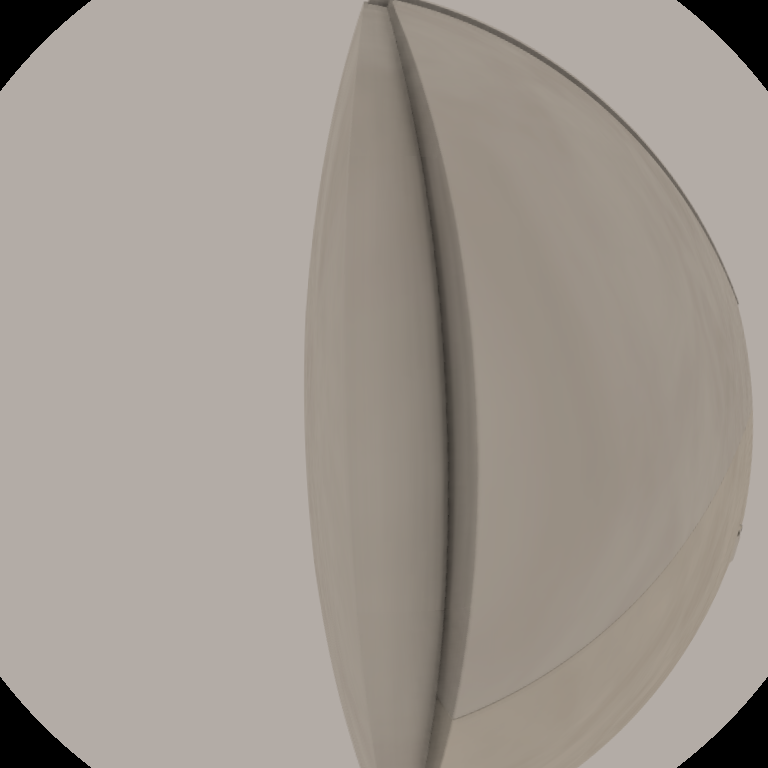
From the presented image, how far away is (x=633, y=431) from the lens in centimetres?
17.9

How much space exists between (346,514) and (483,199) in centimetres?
20.9

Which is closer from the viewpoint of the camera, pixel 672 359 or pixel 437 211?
pixel 437 211

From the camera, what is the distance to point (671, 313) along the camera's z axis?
0.246m

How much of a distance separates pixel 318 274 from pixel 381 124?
0.291 meters

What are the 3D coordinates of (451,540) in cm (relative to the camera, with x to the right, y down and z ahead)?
(4.0, 9.3, 15.2)

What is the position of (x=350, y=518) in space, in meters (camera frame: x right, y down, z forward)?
(-0.018, 0.071, 0.141)

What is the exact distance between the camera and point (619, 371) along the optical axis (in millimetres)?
179

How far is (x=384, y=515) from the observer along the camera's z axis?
0.480ft

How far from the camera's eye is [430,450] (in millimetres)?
158

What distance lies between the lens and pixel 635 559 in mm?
176

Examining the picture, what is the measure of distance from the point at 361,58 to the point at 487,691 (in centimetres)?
64.2

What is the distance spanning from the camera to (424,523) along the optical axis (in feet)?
0.498

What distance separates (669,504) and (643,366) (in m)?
0.188

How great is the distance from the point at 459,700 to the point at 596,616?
0.490ft

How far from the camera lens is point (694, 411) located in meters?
0.251

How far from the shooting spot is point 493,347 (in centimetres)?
14.2

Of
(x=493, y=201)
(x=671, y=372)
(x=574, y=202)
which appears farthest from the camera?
(x=671, y=372)

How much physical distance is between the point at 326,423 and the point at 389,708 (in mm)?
258

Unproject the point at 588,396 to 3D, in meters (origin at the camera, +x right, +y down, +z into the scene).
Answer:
(0.137, 0.008, 0.162)

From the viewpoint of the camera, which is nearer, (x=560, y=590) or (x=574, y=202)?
(x=560, y=590)

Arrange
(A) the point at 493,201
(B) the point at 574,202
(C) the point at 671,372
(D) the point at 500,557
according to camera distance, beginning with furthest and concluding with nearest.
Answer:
1. (C) the point at 671,372
2. (B) the point at 574,202
3. (A) the point at 493,201
4. (D) the point at 500,557

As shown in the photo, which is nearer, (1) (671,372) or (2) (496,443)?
(2) (496,443)
